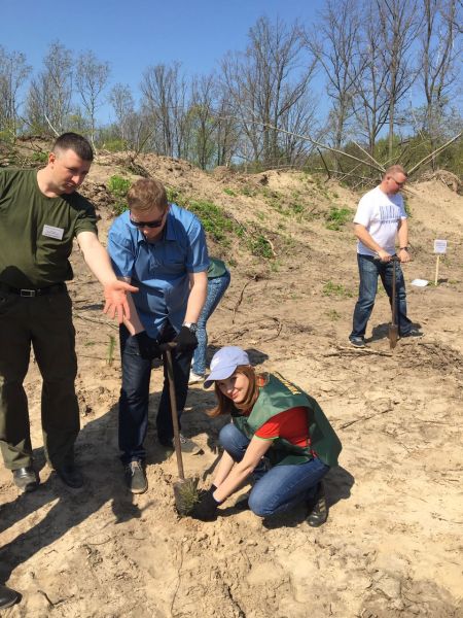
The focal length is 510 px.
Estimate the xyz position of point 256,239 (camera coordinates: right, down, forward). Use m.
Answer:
(0.53, -1.45, 10.66)

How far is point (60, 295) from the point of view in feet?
9.18

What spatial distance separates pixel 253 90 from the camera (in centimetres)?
2458

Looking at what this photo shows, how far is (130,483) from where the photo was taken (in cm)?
310

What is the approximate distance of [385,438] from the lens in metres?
3.73

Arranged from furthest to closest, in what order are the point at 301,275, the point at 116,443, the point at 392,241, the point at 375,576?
the point at 301,275 → the point at 392,241 → the point at 116,443 → the point at 375,576

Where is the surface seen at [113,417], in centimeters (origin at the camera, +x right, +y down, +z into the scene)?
(-90, 83, 389)

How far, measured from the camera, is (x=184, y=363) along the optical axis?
3.24 m

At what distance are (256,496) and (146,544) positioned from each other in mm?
627

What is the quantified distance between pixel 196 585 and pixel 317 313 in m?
4.84

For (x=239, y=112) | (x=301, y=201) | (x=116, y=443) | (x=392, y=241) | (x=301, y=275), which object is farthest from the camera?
(x=239, y=112)

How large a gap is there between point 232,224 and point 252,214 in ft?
4.18

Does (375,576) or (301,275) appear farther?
(301,275)

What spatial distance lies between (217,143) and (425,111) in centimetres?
1023

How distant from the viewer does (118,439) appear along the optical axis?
129 inches

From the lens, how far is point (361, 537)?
2734mm

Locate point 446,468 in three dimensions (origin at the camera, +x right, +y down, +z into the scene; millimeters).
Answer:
(1412, 1046, 3367)

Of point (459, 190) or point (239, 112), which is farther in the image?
point (239, 112)

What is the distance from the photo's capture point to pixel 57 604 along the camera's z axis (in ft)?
7.63

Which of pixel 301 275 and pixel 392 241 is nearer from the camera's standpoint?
pixel 392 241

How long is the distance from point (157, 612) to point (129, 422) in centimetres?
110

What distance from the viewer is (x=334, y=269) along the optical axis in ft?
32.7

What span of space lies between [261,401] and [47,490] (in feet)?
4.86
